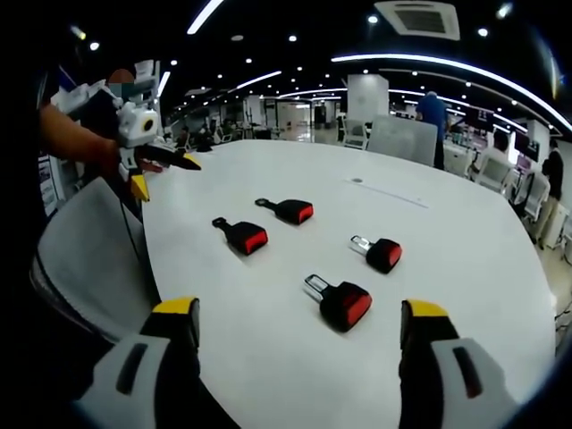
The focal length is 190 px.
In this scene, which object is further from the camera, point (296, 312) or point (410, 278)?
point (410, 278)

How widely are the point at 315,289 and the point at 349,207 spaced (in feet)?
0.812

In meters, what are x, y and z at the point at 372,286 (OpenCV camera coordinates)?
(0.109, 0.092, 0.231)

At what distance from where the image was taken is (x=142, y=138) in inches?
9.36

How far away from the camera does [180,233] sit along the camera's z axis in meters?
0.356

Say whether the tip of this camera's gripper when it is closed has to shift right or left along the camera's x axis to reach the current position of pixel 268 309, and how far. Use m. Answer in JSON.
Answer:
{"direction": "left", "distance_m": 0.033}

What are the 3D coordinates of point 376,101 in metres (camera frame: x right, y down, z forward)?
(2.047, -2.861, 3.617)

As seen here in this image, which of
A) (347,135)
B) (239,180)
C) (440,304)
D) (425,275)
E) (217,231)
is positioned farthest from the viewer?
(347,135)

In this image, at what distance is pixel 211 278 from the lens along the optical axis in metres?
0.252

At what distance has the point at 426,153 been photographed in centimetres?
86.3

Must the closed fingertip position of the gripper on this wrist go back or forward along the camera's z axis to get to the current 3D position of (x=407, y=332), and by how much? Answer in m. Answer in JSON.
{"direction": "back", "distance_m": 0.053}

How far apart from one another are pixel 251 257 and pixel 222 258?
0.050 metres

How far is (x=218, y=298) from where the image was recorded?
22.2 cm

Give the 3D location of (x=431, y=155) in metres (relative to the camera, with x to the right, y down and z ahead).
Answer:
(0.817, -0.372, 0.848)

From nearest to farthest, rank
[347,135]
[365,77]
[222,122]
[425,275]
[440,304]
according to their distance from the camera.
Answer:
[440,304]
[425,275]
[347,135]
[365,77]
[222,122]

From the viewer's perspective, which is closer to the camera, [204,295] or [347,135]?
[204,295]

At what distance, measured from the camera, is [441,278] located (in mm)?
220

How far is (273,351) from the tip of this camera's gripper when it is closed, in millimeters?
88

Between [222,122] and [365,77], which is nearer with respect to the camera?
[365,77]

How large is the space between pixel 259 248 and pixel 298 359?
0.632 feet

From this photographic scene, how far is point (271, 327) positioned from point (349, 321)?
86 mm

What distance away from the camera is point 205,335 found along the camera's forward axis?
6.76 inches

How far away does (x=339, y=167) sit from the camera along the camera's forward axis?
2.400ft

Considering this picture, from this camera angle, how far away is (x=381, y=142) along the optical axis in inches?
41.14

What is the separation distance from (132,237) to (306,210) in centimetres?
41.6

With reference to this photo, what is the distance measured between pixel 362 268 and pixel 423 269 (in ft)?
0.353

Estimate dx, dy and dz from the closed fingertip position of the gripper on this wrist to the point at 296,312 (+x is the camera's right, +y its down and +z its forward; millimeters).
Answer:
(0, 49, 80)
